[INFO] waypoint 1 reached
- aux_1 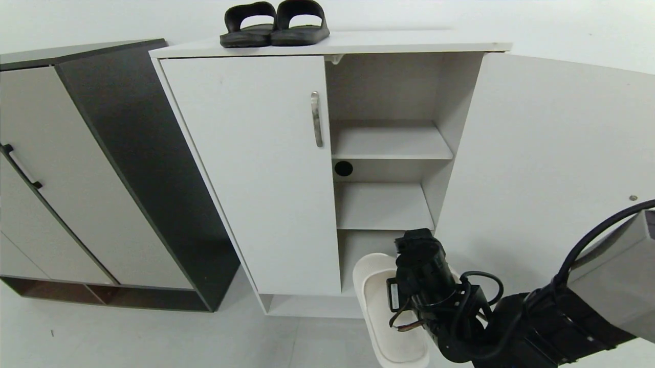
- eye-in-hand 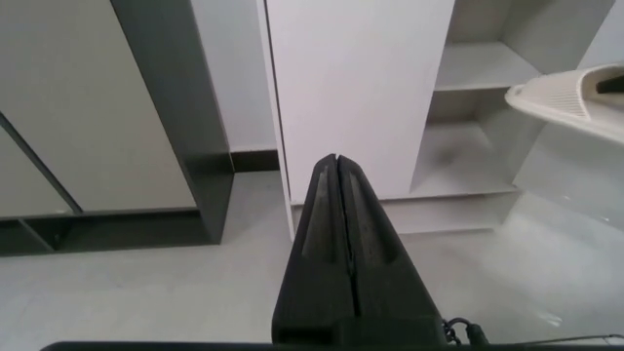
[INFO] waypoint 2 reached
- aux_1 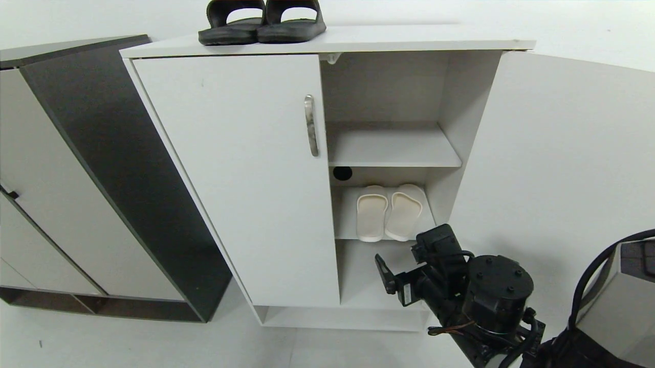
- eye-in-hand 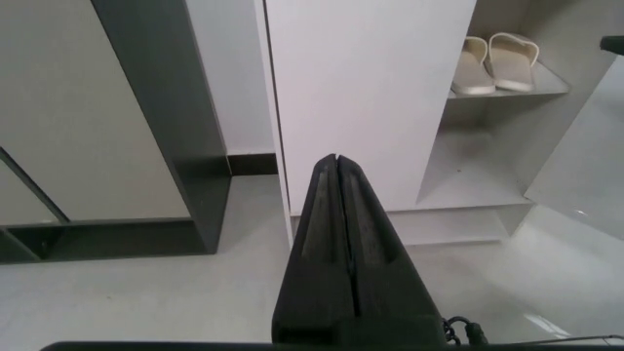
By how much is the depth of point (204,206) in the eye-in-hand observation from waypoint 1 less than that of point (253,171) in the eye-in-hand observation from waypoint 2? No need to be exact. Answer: 22 cm.
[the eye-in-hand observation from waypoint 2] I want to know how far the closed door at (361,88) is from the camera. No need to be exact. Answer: About 41 cm.
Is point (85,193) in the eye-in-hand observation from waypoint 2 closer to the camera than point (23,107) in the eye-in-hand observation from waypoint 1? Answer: No.
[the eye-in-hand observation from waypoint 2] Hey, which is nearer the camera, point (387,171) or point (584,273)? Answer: Point (387,171).
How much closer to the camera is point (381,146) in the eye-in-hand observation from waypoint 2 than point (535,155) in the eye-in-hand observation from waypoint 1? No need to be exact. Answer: 8 cm.
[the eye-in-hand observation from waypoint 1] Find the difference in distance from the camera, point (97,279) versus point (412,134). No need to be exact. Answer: About 15 cm.
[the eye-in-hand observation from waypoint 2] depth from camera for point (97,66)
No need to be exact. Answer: About 38 cm.
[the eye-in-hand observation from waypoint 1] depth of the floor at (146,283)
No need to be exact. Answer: About 66 cm.
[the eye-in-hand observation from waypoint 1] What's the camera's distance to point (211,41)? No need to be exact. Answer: About 66 cm.
